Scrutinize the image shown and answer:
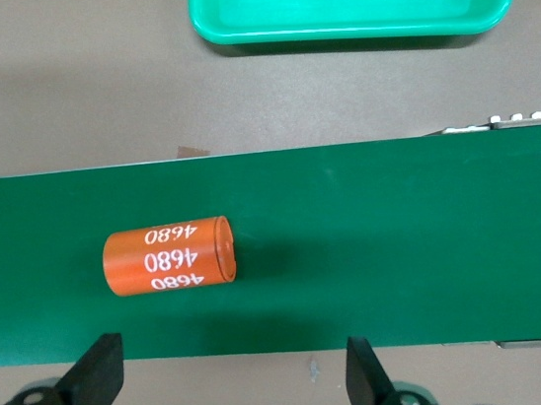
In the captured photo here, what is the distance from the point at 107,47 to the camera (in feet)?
1.120

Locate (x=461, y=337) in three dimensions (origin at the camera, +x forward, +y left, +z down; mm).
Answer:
(272, -136, 97)

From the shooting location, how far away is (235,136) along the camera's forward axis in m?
0.341

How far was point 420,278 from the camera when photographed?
27.1 cm

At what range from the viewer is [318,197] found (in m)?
0.270

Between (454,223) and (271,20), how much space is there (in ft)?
0.733

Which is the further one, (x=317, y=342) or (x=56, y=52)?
(x=56, y=52)

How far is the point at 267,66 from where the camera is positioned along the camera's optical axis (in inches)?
13.17

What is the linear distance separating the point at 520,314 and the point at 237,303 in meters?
0.201

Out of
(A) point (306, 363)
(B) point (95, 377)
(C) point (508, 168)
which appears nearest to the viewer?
(B) point (95, 377)

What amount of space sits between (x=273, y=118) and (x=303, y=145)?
0.115ft

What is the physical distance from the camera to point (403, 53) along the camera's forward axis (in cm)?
32.7

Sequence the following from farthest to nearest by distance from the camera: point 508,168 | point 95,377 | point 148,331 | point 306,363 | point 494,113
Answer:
point 306,363
point 494,113
point 148,331
point 508,168
point 95,377

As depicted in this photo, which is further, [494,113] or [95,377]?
[494,113]

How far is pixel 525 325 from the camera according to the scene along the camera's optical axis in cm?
27.0

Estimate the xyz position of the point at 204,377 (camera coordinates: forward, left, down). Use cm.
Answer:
(36.1, 6.3, 16.9)

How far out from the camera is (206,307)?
0.281 meters

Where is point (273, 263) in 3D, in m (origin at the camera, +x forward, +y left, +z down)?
(0.275, -0.002, 0.044)

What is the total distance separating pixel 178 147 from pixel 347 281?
189 millimetres

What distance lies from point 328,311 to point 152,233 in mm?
137

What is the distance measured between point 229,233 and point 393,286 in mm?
125

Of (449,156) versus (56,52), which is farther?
(56,52)

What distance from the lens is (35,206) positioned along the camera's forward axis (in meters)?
0.281
